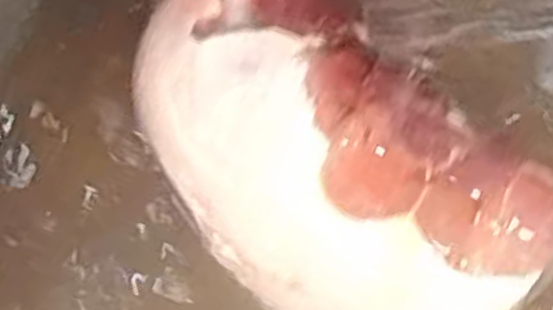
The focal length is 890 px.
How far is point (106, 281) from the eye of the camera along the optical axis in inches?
23.64

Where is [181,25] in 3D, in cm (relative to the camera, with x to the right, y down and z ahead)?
(-6.4, -8.7, 59.8)

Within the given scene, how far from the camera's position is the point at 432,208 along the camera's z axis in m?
0.522

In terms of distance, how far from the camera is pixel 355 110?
54.4 cm

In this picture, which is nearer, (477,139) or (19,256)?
(477,139)

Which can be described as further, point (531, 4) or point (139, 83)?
point (139, 83)

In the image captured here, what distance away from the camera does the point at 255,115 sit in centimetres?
55.3

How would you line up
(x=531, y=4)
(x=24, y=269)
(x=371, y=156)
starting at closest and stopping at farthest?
(x=531, y=4)
(x=371, y=156)
(x=24, y=269)

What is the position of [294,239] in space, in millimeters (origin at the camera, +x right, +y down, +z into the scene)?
(11, 52, 551)

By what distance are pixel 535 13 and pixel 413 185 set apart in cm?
13.4

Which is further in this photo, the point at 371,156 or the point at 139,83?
the point at 139,83

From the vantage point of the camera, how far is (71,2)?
63.7 cm

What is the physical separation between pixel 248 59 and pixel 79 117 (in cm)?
13.3

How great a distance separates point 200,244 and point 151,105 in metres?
0.101

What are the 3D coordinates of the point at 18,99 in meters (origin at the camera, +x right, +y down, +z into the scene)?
(-0.176, -0.038, 0.606)

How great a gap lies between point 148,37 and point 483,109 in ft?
0.763

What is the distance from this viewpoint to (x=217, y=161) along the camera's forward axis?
563 millimetres

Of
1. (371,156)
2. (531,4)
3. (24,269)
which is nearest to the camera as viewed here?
(531,4)

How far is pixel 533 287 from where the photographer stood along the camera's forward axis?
0.527 m

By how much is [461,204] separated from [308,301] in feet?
0.382

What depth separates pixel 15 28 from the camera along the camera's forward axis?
620mm

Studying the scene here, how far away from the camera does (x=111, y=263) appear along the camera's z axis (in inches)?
23.71

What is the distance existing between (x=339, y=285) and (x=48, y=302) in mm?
198
